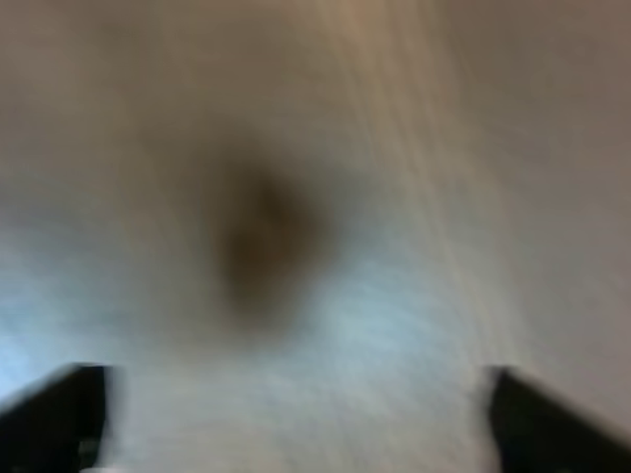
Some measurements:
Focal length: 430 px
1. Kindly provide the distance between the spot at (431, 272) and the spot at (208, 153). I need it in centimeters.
10
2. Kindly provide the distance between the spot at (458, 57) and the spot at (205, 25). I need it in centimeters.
9
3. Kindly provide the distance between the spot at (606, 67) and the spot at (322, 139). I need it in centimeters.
12
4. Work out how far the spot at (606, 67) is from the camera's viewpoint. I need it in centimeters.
18
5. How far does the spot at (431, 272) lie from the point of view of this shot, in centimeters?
17
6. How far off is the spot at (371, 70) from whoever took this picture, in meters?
0.15
